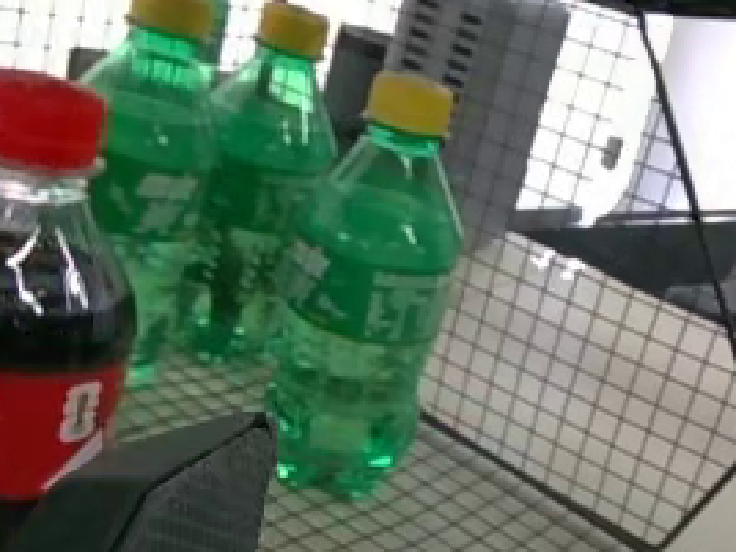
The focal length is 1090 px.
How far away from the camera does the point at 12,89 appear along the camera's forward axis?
0.251 m

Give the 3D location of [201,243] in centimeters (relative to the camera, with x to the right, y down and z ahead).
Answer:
(-6.6, -1.2, 45.6)

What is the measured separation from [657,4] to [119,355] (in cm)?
22.5

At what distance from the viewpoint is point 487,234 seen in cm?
72.7

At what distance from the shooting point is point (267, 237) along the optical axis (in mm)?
456

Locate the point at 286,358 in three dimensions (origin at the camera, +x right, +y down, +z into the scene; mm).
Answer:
(-28, 30, 396)

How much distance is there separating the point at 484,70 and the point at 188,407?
30.2cm

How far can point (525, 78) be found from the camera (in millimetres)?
683

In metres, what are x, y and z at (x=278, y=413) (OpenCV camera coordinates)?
(-0.032, 0.051, 0.404)

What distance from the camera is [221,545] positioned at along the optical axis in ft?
0.295

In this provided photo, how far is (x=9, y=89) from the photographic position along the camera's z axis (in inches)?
9.87

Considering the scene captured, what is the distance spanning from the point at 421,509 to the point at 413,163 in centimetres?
13.7

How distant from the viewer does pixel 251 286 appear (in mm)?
465

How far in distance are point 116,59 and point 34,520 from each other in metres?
0.350

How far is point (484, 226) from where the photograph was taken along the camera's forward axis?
2.368ft

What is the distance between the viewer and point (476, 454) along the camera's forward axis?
0.472 metres
